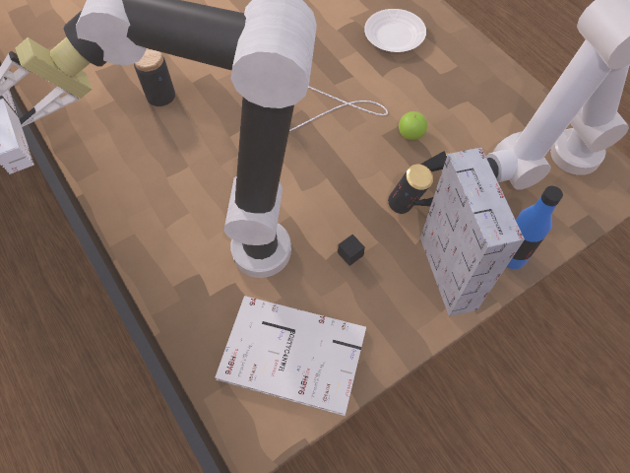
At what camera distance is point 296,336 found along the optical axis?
3.453ft

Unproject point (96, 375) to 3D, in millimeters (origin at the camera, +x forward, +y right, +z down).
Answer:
(1880, -724, 462)

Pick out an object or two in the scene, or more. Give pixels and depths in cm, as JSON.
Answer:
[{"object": "block", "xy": [350, 249], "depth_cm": 111.4}, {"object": "plate", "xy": [395, 30], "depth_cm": 145.6}]

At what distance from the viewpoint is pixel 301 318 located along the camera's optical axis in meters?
1.07

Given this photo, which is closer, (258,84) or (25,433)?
(258,84)

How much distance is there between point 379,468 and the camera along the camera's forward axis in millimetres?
1738

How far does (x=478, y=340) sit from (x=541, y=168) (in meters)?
0.93

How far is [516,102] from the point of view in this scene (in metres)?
1.34

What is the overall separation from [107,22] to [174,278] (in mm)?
533

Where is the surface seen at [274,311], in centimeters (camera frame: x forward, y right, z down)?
(107.6, -7.8, 14.3)

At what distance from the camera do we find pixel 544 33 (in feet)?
8.65

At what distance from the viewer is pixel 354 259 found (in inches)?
44.53

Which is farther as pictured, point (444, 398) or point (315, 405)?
point (444, 398)

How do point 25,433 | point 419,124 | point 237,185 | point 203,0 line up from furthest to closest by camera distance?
point 25,433, point 203,0, point 419,124, point 237,185

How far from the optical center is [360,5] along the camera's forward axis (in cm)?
150.7

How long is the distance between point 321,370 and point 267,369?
0.10 meters

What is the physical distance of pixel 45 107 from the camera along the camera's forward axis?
2.853 feet

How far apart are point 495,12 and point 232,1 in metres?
1.67
